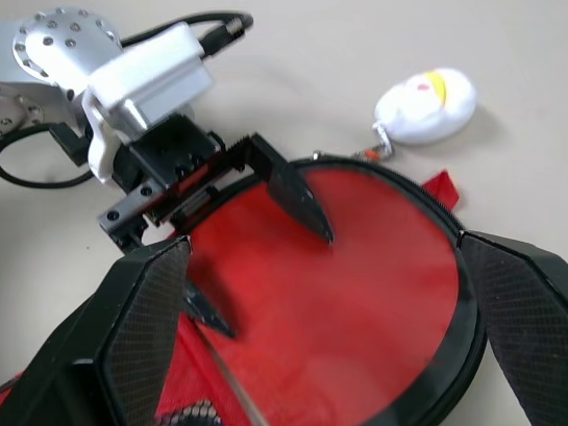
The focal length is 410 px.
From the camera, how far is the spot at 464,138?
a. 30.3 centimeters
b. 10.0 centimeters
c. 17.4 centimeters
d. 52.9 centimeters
a
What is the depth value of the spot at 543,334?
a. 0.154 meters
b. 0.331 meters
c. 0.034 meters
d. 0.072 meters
d
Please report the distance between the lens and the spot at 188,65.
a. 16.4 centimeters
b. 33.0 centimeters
a
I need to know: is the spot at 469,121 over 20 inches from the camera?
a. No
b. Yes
a
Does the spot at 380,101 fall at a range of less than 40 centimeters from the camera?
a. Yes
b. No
a
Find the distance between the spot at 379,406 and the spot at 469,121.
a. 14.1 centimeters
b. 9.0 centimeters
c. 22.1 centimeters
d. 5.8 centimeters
c
